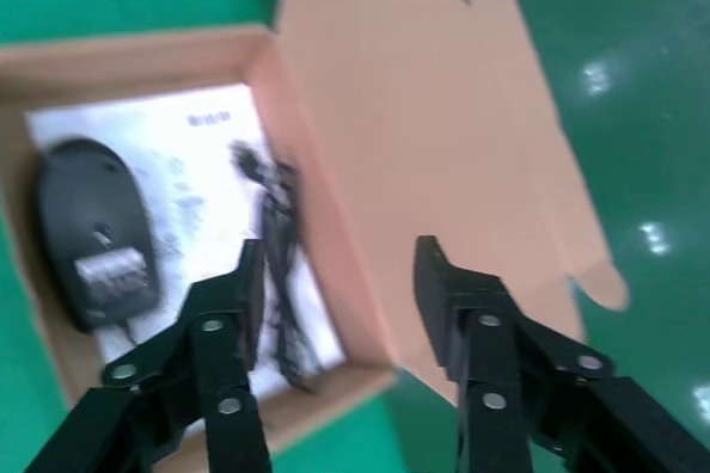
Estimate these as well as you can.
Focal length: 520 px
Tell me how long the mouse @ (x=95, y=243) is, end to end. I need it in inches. 4.1
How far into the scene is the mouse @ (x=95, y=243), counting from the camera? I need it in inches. 10.8
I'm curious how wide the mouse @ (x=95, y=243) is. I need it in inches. 2.1
